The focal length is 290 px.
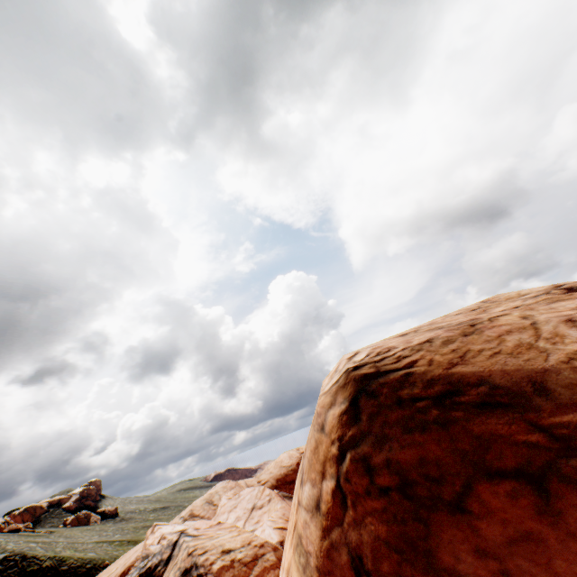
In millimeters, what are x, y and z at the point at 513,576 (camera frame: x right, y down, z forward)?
(2374, 3040, 3045)

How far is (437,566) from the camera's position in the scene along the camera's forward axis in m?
3.38

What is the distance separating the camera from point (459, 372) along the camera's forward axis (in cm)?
455

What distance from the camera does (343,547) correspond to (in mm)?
4207

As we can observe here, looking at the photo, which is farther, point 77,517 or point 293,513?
point 77,517

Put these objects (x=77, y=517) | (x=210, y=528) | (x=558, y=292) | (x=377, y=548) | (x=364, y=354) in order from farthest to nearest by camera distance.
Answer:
(x=77, y=517), (x=210, y=528), (x=558, y=292), (x=364, y=354), (x=377, y=548)

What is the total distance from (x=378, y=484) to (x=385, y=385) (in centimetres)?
139

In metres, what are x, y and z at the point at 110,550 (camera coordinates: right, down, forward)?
(-33.04, 48.60, 53.53)

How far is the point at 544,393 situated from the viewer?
394 cm

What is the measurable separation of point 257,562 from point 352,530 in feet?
36.8

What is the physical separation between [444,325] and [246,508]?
18.4 metres

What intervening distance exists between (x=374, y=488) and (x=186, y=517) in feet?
100.0

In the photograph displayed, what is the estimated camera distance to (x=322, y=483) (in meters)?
4.81

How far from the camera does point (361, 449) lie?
4.32m

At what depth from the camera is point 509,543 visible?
3152mm

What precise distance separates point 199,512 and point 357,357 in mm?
29560

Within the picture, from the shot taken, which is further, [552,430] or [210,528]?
[210,528]

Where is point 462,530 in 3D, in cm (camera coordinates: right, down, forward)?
(205, 284, 338)

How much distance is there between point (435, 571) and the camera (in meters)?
3.37

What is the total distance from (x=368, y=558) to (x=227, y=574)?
36.2ft

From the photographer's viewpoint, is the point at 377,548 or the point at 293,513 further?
the point at 293,513

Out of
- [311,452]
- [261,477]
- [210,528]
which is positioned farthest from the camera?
[261,477]

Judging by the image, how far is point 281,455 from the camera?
104ft
